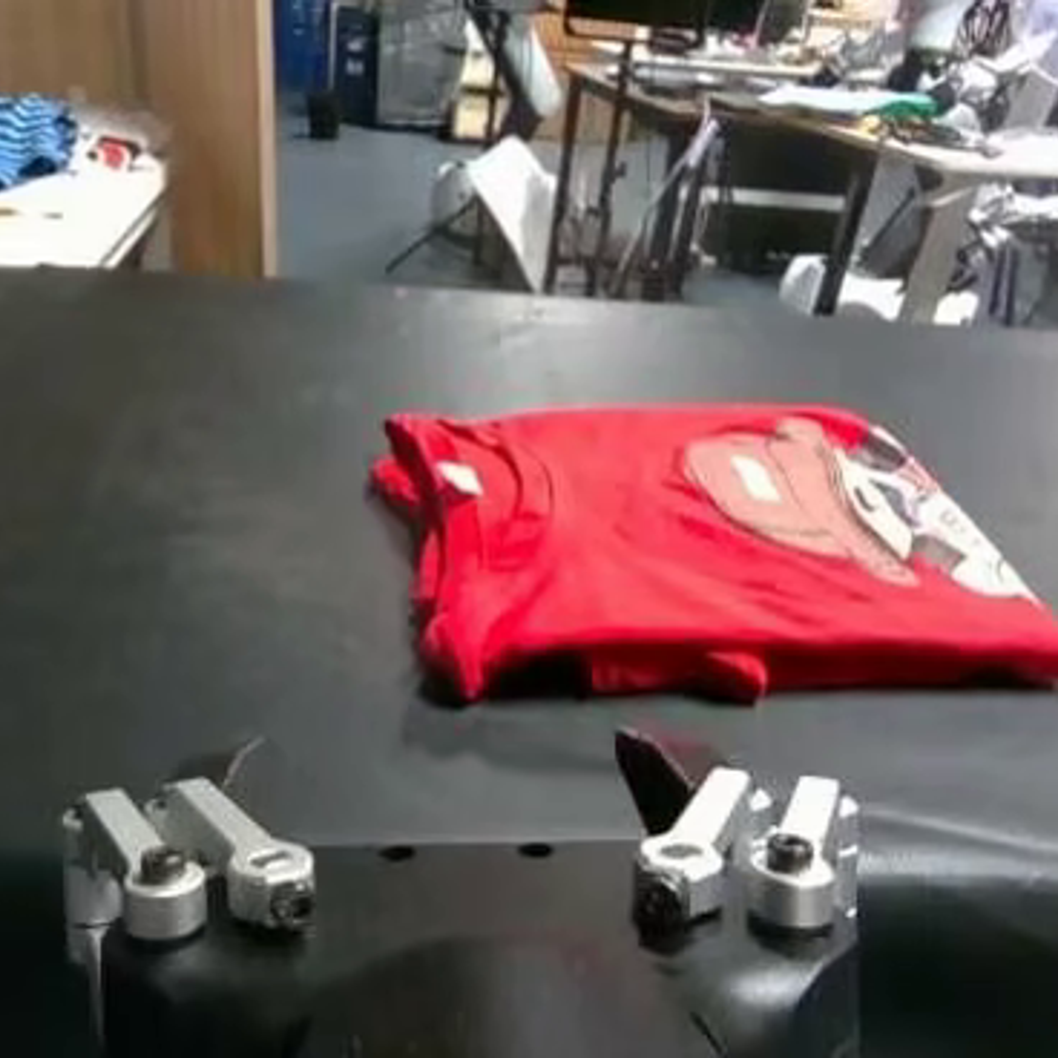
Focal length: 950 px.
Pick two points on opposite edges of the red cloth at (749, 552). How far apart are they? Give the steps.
Real span ≈ 27.0 cm
Opposite edges: (420, 561), (992, 546)
Span in the image = √((992 − 420)² + (561 − 546)²) = 572 px
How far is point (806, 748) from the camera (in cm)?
34.8
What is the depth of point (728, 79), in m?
2.71
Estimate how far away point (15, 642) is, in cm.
36.4
